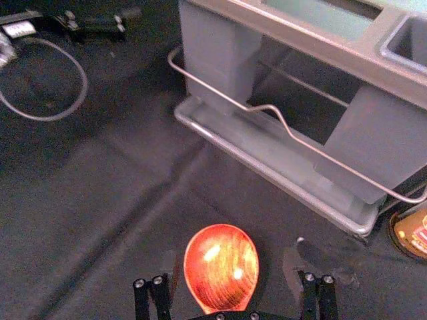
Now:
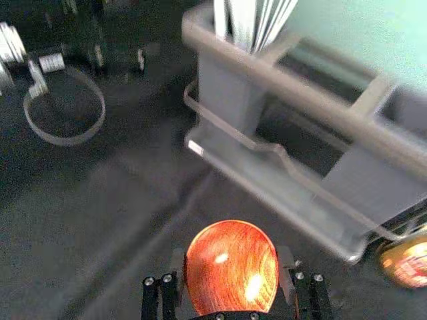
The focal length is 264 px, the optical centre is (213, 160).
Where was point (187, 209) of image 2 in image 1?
[179, 186]
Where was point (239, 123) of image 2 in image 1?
[230, 86]
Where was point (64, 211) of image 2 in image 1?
[46, 194]
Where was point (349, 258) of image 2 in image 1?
[358, 231]
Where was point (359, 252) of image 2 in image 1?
[369, 224]
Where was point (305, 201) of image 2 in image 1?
[307, 172]
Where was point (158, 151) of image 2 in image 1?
[146, 126]
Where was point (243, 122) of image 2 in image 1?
[235, 84]
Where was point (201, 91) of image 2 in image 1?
[185, 51]
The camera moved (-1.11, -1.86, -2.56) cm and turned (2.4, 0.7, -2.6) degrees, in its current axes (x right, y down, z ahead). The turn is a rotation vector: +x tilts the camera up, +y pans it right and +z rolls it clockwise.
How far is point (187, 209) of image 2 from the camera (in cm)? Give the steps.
Same point in image 1: (179, 186)
Lens distortion: small
With the camera's turn undone = (179, 186) rotated by (-2.4, -0.7, 2.6) degrees = (174, 196)
Parallax in x = 174 - 187 = -13 px
Pixels from centre = 174 - 213 = -39 px
Depth = (focal length * move right - pixels from centre * move ahead) / parallax = (264 * (-1.11) - (-39) * (-2.56)) / (-13) = (-293.04 - 99.84) / (-13) = -392.88 / (-13) = 30.2 cm
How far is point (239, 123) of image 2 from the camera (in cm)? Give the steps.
Same point in image 1: (230, 86)
Lens distortion: small
With the camera's turn undone = (230, 86) rotated by (-2.4, -0.7, 2.6) degrees = (230, 99)
Parallax in y = 99 - 123 = -24 px
Pixels from centre = 99 - 160 = -61 px
Depth = (focal length * move down - pixels from centre * move ahead) / parallax = (264 * (-1.86) - (-61) * (-2.56)) / (-24) = (-491.04 - 156.16) / (-24) = -647.2 / (-24) = 27.0 cm
